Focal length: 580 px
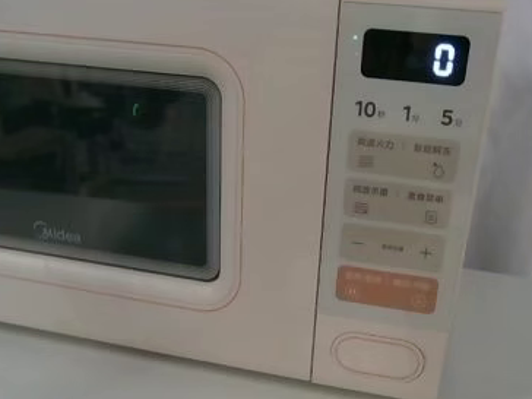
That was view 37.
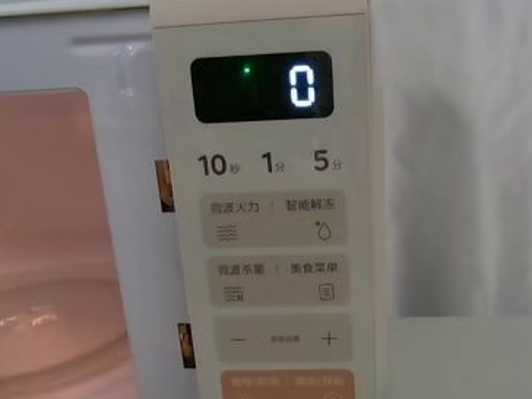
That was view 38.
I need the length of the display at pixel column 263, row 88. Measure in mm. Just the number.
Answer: 53
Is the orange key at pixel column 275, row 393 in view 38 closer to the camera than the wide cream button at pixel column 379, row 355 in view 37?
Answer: yep
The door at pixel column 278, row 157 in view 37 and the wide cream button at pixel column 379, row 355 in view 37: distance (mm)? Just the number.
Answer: 136
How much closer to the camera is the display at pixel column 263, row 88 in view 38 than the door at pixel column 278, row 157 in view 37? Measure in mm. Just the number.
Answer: 110
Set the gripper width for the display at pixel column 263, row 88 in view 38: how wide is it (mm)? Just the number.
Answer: 24
